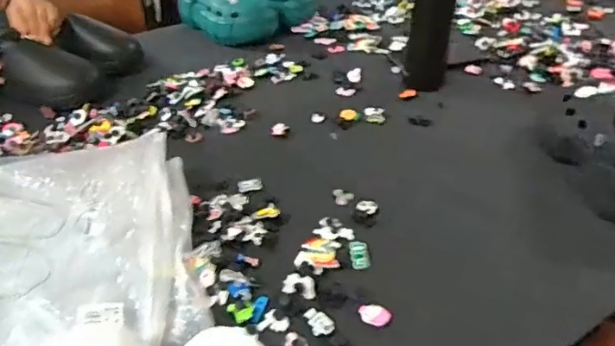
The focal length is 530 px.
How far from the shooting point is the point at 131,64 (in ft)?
3.292

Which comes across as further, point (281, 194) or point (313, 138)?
point (313, 138)

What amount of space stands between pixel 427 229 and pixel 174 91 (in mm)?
484

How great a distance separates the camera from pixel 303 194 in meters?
0.686

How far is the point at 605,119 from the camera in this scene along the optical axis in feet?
2.275

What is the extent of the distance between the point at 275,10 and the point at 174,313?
774 mm

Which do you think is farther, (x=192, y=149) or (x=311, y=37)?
(x=311, y=37)

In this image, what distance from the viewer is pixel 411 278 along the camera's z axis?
2.059ft

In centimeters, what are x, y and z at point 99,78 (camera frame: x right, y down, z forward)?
(-39.2, -17.9, 95.3)

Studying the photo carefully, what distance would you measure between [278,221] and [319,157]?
0.153m

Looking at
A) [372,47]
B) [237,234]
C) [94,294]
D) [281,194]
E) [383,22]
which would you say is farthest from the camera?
[383,22]

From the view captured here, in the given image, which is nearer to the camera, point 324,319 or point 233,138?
point 324,319

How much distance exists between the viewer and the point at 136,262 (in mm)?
547

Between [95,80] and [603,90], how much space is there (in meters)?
0.790

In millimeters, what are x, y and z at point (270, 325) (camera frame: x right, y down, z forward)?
(-38, 147, 513)

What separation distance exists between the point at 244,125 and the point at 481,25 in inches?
23.14

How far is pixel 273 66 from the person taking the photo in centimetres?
100.5

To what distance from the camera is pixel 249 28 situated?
1107mm

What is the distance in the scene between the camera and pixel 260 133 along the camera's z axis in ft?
2.649

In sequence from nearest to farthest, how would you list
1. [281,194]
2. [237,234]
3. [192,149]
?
[237,234], [281,194], [192,149]

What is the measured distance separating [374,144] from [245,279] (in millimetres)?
333

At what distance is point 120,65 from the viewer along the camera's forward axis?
98.4 cm

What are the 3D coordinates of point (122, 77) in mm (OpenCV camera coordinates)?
(-362, -187, 992)
